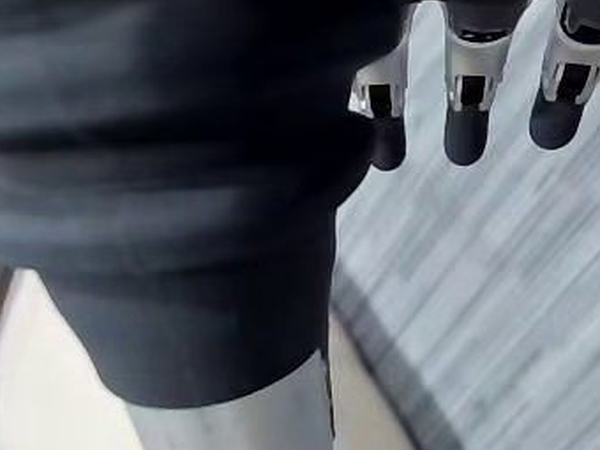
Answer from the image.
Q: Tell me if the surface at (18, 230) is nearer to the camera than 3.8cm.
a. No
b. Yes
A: a
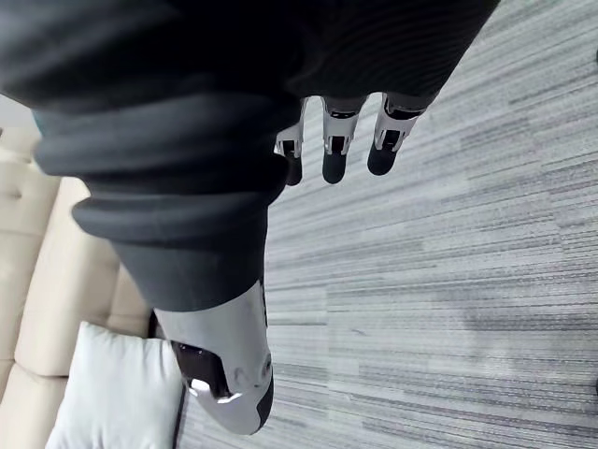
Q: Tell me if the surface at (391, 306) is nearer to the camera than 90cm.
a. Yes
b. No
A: a
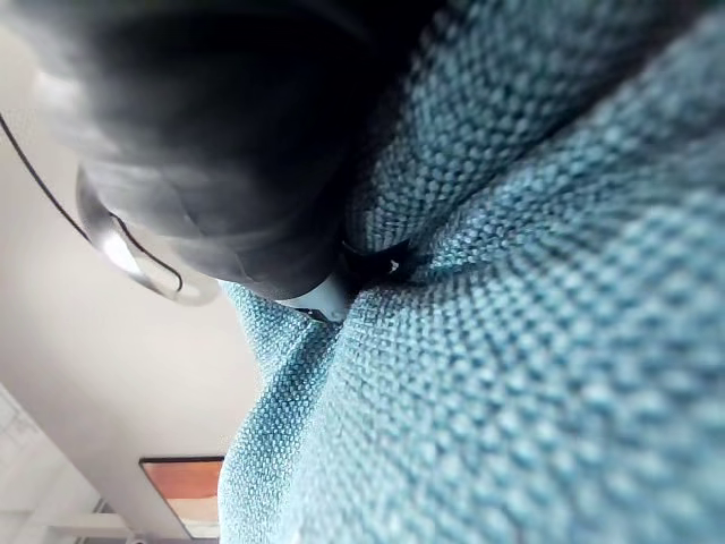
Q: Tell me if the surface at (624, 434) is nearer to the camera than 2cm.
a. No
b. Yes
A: a
